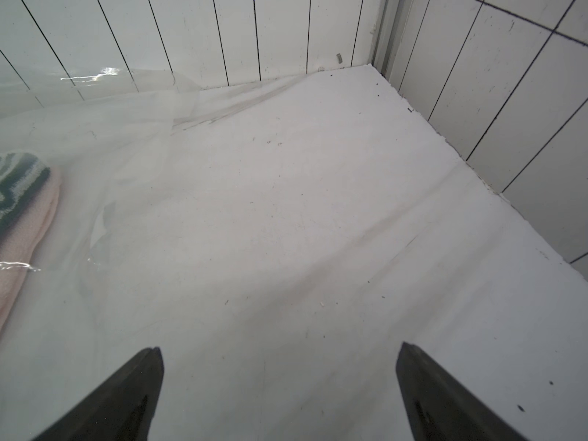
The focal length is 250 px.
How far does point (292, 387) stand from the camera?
148mm

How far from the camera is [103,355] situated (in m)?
0.149

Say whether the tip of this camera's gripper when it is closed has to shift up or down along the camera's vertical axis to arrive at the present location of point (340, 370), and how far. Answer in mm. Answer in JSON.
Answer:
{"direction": "down", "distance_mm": 36}

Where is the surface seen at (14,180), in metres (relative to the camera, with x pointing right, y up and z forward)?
(-0.287, 0.039, 0.234)

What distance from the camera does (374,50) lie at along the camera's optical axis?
395 millimetres

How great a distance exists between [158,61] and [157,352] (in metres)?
0.364

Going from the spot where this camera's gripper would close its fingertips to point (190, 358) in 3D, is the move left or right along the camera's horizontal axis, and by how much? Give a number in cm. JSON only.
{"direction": "left", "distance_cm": 6.1}

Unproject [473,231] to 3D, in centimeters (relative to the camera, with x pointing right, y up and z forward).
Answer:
(15.6, -0.9, 22.7)

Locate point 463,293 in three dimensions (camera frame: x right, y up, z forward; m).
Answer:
(0.122, -0.049, 0.187)

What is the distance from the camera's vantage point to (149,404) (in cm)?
8.5

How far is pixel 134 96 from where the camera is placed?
35.3 centimetres

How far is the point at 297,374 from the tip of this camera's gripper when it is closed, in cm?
6.9

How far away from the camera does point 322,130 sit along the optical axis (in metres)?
0.317

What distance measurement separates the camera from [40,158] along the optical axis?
25.9cm

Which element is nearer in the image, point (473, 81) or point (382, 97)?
point (473, 81)

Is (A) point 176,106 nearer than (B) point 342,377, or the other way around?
(B) point 342,377

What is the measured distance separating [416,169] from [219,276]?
228 mm

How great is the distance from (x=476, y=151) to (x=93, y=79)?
0.482 m

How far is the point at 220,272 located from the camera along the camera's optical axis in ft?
0.623

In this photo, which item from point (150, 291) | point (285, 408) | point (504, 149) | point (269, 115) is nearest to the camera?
point (285, 408)

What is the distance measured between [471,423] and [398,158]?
0.857ft

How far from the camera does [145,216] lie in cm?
21.9

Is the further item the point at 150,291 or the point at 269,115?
the point at 269,115

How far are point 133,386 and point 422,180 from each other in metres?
0.278

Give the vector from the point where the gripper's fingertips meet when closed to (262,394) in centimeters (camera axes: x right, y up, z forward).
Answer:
(-1.3, -4.5, 5.0)

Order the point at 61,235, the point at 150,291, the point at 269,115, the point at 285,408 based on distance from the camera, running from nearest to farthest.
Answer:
1. the point at 285,408
2. the point at 150,291
3. the point at 61,235
4. the point at 269,115

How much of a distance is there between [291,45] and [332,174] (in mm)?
217
